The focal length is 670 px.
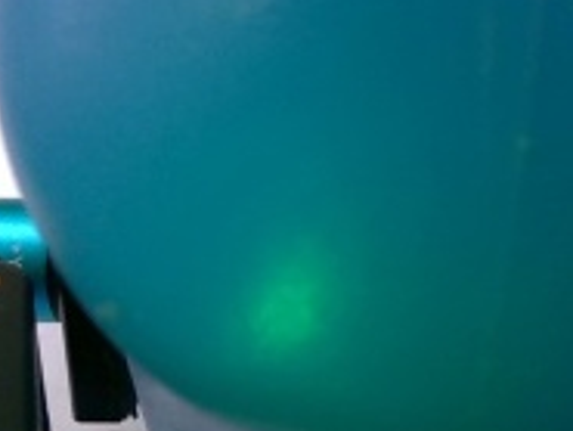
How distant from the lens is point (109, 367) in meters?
0.101

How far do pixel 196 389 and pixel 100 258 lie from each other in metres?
0.016

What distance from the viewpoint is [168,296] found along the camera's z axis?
0.206 ft

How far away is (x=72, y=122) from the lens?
6.3 cm

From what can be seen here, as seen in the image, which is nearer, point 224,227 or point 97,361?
point 224,227

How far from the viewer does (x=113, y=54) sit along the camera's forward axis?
0.193ft

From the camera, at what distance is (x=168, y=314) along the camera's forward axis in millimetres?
64

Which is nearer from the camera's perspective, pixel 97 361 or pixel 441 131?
pixel 441 131

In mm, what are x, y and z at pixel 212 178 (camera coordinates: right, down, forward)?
(-6, -3, 57)

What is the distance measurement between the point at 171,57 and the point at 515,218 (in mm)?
31

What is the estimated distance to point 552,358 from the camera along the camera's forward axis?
0.057 meters

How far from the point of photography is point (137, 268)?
64 millimetres

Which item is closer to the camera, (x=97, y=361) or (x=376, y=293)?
(x=376, y=293)

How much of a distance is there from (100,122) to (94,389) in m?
0.056

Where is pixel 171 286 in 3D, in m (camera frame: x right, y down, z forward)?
(-0.011, 0.006, 0.062)

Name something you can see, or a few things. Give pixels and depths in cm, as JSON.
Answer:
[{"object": "blue bottle", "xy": [450, 110], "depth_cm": 5.2}]

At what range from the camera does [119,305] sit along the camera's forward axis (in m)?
0.068
